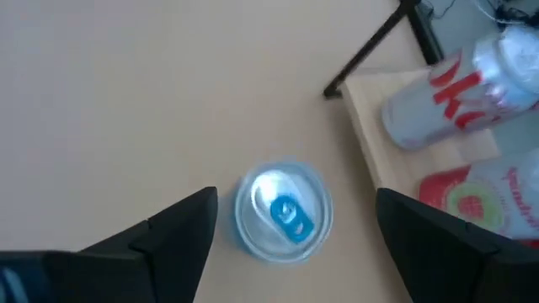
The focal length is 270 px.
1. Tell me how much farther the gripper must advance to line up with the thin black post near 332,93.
About 23 cm.
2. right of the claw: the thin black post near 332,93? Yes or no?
Yes
